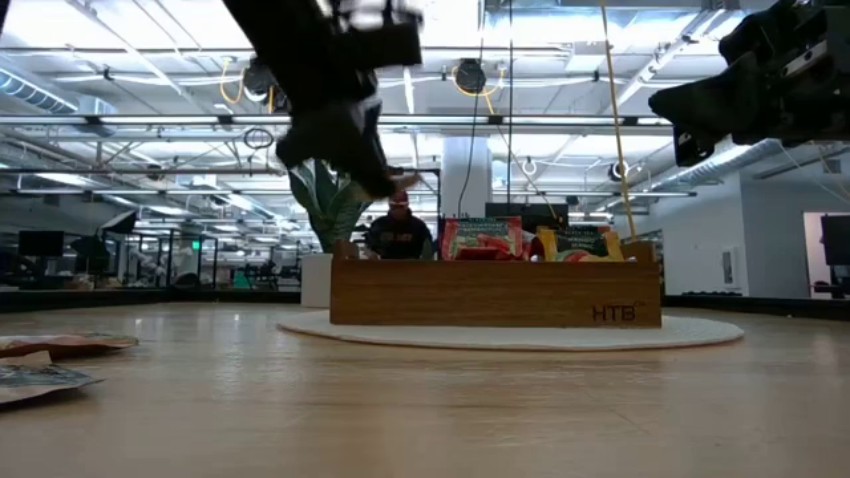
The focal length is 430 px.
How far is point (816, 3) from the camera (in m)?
0.299
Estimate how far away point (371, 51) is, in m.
0.301
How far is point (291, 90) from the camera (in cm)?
31.4
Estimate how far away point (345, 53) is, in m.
0.299
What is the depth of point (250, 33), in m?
0.300
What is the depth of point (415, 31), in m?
0.300
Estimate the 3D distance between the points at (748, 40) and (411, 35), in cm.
31.4
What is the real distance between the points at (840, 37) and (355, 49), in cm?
32.3
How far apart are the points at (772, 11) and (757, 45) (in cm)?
2.7
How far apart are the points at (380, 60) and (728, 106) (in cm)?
28.5
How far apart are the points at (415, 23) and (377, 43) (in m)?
0.029
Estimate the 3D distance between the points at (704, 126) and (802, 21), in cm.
9.3
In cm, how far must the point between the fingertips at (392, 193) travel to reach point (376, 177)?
2.6
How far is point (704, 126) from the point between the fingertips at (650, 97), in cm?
5.4
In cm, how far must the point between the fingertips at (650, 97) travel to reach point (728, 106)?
5.9
